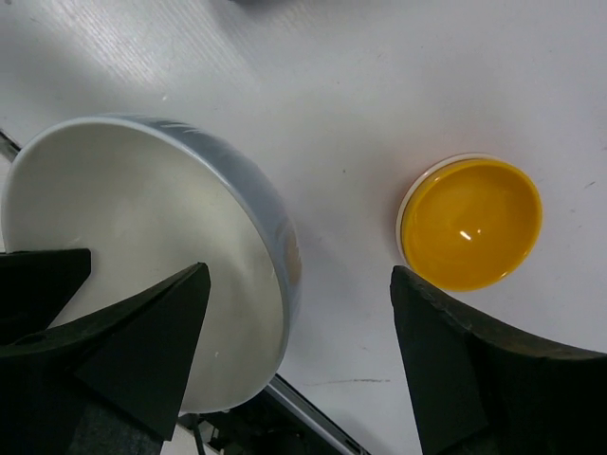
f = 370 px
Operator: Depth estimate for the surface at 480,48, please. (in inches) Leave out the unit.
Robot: 12.3
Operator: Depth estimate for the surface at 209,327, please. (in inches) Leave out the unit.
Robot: 6.9
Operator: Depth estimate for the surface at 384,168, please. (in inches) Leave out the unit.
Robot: 13.4
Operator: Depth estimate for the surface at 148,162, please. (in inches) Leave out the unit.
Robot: 6.0
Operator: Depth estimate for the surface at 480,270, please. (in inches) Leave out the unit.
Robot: 12.7
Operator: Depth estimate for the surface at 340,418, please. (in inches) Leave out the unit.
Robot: 17.3
